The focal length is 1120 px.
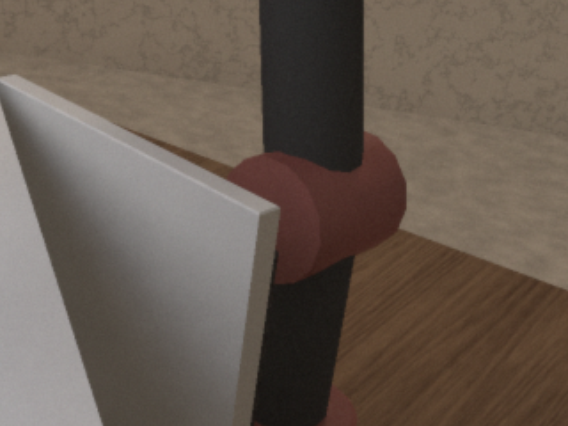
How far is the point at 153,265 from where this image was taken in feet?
1.833

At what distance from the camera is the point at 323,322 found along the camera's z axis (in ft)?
2.261

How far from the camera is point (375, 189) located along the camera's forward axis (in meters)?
0.666

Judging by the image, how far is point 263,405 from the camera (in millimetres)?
715

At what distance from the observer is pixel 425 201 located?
107.85 inches

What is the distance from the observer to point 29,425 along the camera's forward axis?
0.338 m

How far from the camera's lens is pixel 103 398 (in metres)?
0.618
